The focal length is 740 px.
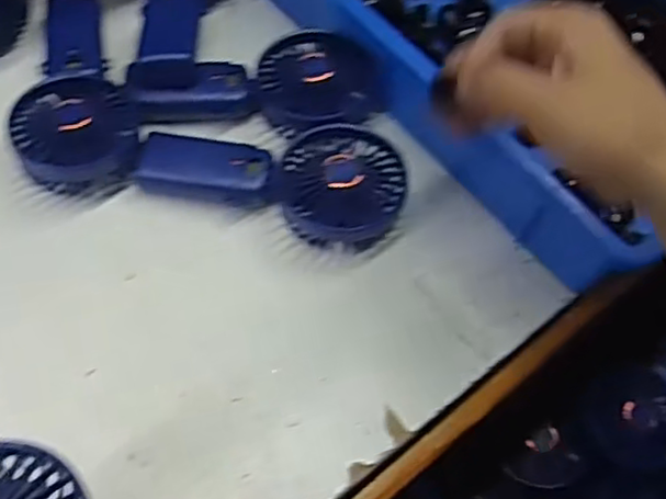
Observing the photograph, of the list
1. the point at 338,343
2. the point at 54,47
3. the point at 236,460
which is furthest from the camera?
the point at 54,47

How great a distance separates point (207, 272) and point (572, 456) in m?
0.396

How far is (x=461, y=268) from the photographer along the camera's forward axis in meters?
0.511

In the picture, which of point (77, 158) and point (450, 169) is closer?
point (77, 158)

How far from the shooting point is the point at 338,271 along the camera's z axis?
1.669 ft

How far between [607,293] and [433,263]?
0.133 metres

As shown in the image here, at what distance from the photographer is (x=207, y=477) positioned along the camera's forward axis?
1.410 ft

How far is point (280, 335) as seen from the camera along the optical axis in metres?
0.478

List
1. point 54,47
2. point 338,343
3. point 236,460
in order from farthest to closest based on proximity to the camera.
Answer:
point 54,47
point 338,343
point 236,460

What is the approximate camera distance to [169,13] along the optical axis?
1.783 ft

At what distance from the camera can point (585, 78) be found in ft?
1.173

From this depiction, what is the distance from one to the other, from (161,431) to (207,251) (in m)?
0.125

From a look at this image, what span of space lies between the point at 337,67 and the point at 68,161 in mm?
207

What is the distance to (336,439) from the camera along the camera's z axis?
0.451 meters

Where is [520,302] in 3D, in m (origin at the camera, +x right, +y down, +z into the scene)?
(0.123, 0.036, 0.505)

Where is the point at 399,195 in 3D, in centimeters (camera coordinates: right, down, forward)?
(4.3, -3.5, 49.9)

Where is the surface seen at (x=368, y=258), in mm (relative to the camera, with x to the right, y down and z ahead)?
(22, 7, 516)

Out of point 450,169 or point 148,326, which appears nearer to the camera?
point 148,326

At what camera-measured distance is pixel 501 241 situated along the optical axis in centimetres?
52.4

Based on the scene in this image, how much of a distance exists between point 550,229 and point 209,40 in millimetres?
311

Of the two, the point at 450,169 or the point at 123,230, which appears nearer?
the point at 123,230

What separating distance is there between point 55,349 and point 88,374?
2.7 cm

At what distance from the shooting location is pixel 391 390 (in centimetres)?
47.3
